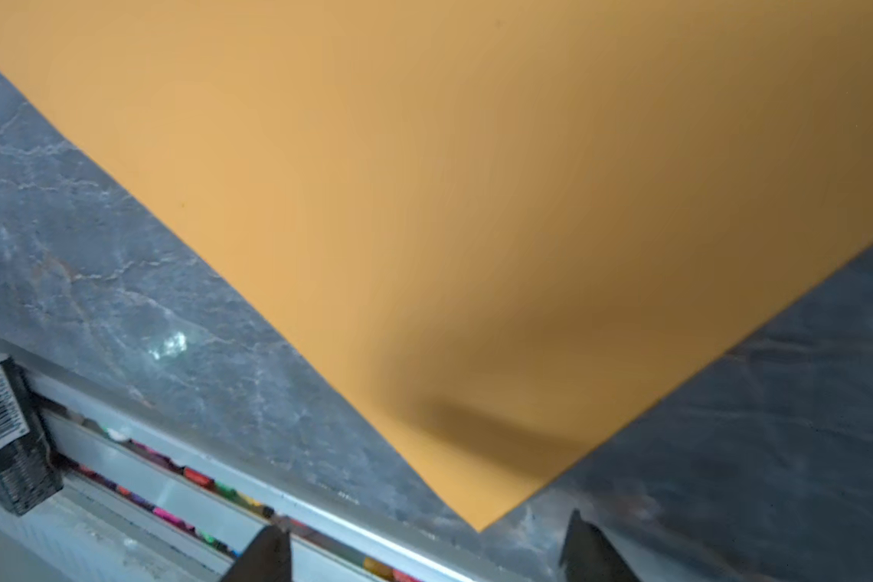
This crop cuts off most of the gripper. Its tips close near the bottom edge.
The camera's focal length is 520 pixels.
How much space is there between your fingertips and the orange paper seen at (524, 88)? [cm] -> 7.8
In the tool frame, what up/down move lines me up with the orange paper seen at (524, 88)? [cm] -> 7.4 up
